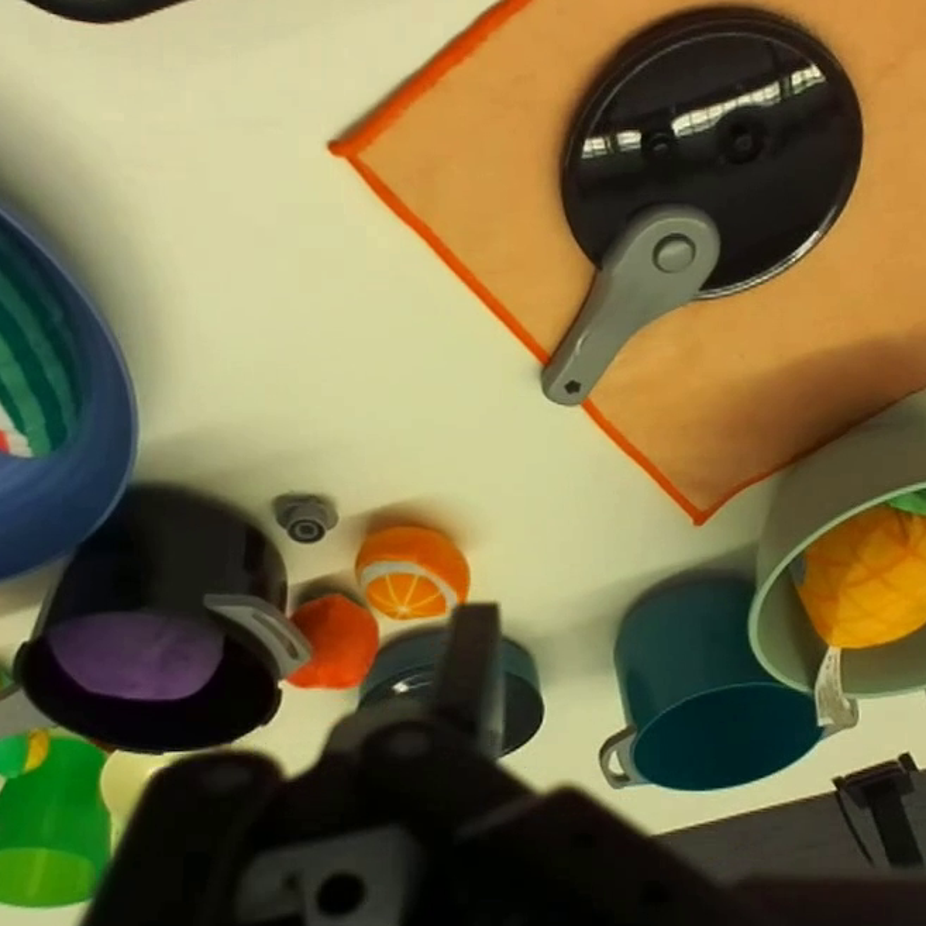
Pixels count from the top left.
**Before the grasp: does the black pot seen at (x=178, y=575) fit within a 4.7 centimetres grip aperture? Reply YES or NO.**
NO

